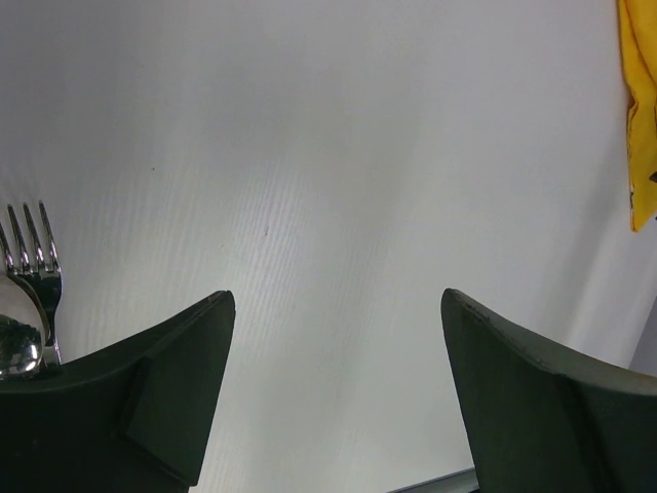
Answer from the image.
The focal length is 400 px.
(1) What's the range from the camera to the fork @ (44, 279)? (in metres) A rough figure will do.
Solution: about 0.23 metres
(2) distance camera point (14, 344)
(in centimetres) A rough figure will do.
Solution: about 22 centimetres
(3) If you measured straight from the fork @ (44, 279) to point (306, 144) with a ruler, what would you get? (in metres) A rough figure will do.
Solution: about 0.18 metres
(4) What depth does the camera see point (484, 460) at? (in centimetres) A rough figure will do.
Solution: about 11 centimetres
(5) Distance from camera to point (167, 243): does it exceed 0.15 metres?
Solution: yes
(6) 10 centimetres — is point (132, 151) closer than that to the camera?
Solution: no
